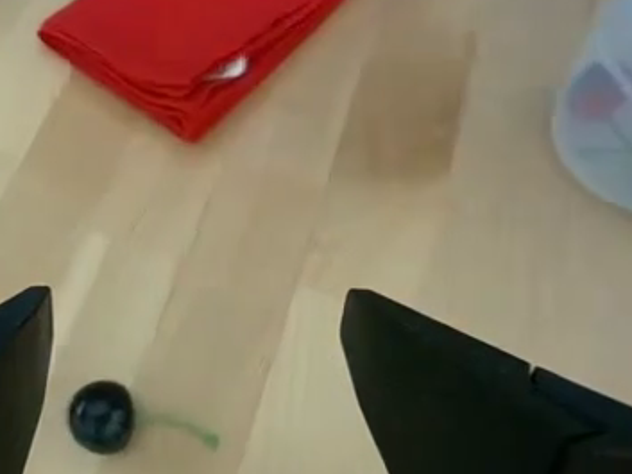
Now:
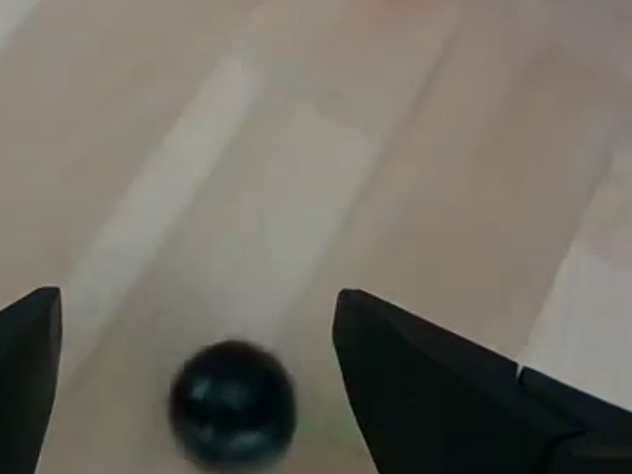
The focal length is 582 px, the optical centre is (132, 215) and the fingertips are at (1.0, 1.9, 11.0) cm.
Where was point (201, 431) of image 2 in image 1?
[86, 429]
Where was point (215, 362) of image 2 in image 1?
[90, 391]
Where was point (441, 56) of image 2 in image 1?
[208, 199]
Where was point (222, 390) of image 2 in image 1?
[94, 405]
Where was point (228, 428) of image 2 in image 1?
[100, 425]
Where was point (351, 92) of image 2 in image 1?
[160, 233]
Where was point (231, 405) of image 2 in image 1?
[98, 412]
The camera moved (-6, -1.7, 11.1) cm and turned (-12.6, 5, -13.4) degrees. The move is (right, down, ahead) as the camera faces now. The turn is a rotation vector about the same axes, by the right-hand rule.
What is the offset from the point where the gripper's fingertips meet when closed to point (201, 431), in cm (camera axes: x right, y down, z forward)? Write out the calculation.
Match in image 1: (86, 429)
Lens distortion: small
Corrected for the turn = (86, 429) rotated by (12.6, -5, 13.4) degrees = (6, 274)
Disparity in x = 6 - 201 = -195 px
Pixels from centre = 6 - 132 = -126 px
Depth = (focal length * move right - pixels from centre * move ahead) / disparity = (582 * (-6) - (-126) * 11.1) / (-195) = (-3492 - (-1398.6)) / (-195) = -2093.4 / (-195) = 10.7 cm
Right of the camera = (x - centre x) * depth / focal length = (201 - 132) * 10.7 / 582 = 1.3 cm
Down from the camera = (y - centre y) * depth / focal length = (431 - 215) * 10.7 / 582 = 4.0 cm
From the fingertips = (right, down, depth) - fingertips = (1.3, 4.0, 10.7) - (1.0, 1.9, 11.0) = (0.3, 2.1, -0.3) cm
Between the fingers? no
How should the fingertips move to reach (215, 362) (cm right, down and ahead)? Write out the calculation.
Match in image 1: (90, 391)
Lens distortion: small
Corrected for the turn = (90, 391) rotated by (12.6, -5, 13.4) degrees = (17, 241)
Disparity in x = 17 - 215 = -198 px
Pixels from centre = 17 - 132 = -115 px
Depth = (focal length * move right - pixels from centre * move ahead) / disparity = (582 * (-6) - (-115) * 11.1) / (-198) = (-3492 - (-1276.5)) / (-198) = -2215.5 / (-198) = 11.2 cm
Right of the camera = (x - centre x) * depth / focal length = (215 - 132) * 11.2 / 582 = 1.6 cm
Down from the camera = (y - centre y) * depth / focal length = (362 - 215) * 11.2 / 582 = 2.8 cm
From the fingertips = (right, down, depth) - fingertips = (1.6, 2.8, 11.2) - (1.0, 1.9, 11.0) = (0.6, 0.9, 0.2) cm
Between the fingers? yes
